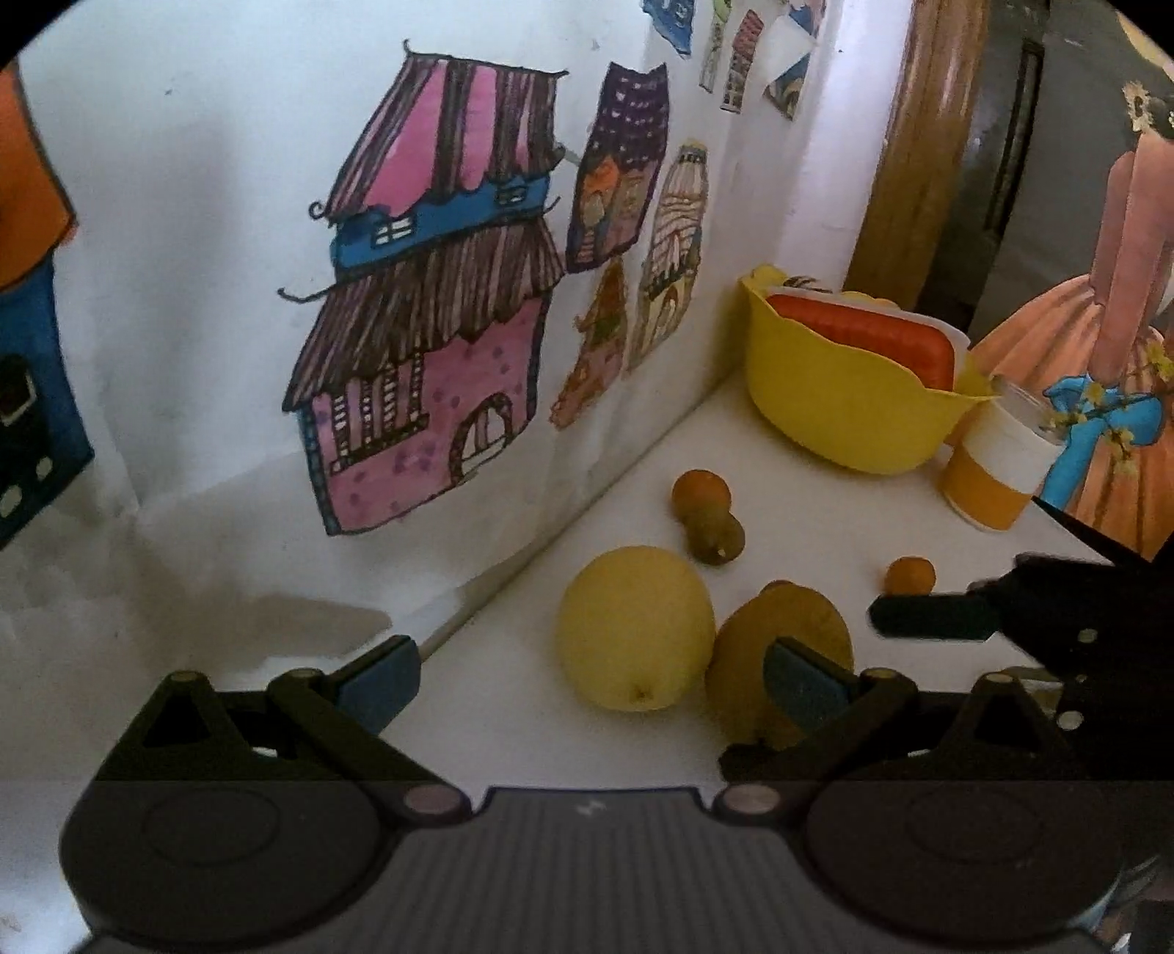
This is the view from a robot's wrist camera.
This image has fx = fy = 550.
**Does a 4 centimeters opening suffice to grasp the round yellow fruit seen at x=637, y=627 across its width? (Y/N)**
N

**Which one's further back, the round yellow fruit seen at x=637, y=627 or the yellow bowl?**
the yellow bowl

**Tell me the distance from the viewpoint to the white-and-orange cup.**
31.5 centimeters

